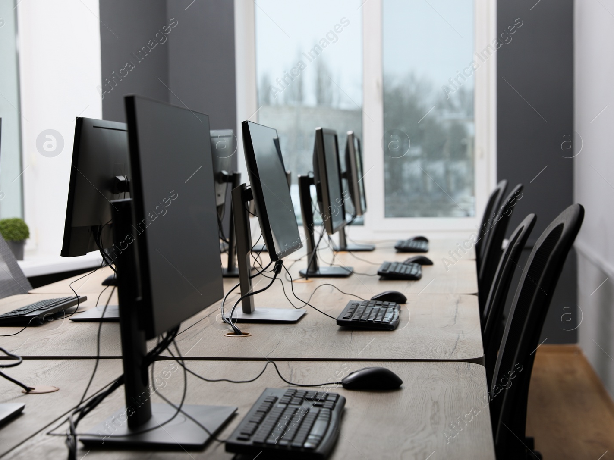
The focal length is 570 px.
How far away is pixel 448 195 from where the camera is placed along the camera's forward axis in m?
4.23

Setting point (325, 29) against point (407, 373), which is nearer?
point (407, 373)

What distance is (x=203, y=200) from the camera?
3.63ft

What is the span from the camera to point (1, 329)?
1650 mm

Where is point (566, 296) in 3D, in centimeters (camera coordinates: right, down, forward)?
(171, 44, 377)

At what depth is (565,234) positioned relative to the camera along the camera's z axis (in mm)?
908

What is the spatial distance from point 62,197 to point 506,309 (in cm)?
297

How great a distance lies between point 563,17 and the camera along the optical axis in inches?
145

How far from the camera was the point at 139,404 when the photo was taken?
0.92m

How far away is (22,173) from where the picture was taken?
3726mm

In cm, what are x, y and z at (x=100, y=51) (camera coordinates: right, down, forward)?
(-131, -114, 364)

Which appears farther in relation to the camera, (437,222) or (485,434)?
(437,222)

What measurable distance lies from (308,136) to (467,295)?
8.53 feet

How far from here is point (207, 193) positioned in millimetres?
1135

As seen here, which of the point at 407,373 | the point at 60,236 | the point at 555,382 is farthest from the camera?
the point at 60,236

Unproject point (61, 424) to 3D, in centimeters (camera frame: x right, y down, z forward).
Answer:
(-41, 33, 96)

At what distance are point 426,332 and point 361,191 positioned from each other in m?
1.93

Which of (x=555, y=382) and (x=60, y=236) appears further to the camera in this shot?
(x=60, y=236)

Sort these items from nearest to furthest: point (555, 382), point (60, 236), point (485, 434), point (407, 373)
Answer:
point (485, 434)
point (407, 373)
point (555, 382)
point (60, 236)

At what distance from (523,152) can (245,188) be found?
2731mm

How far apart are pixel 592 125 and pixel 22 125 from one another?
3.45 metres

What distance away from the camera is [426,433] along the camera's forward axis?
35.6 inches

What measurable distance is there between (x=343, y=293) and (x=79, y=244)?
0.92m
